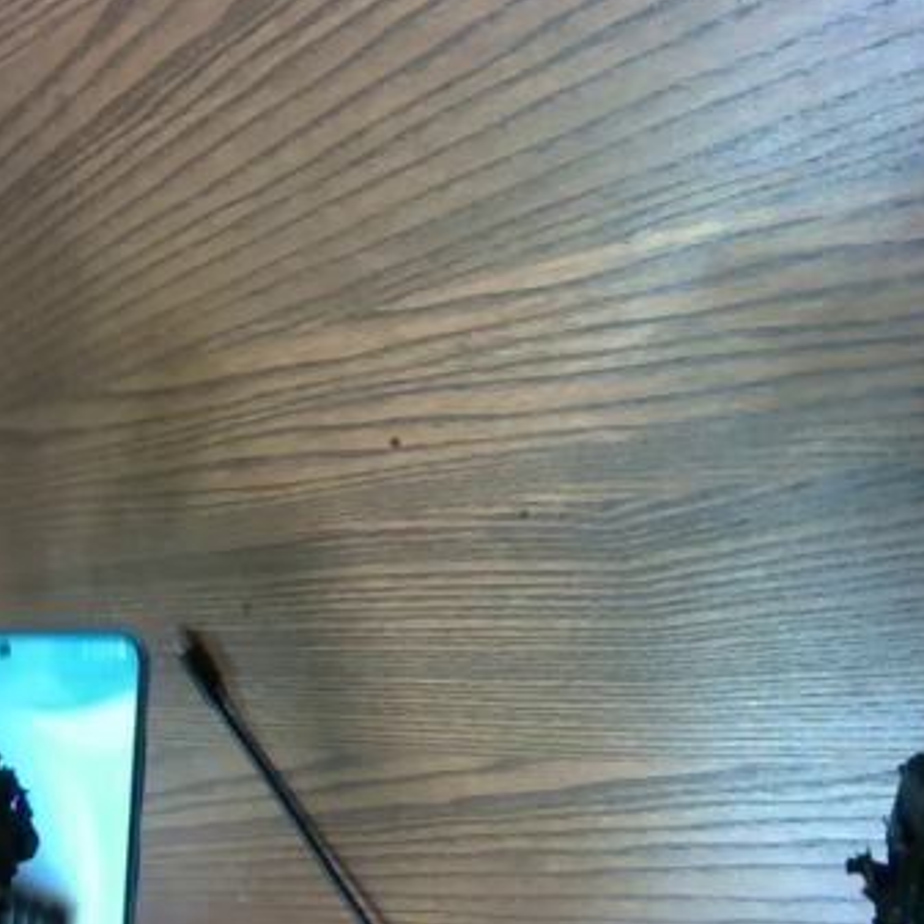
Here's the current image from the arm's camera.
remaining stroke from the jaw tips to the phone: 12.0 cm.
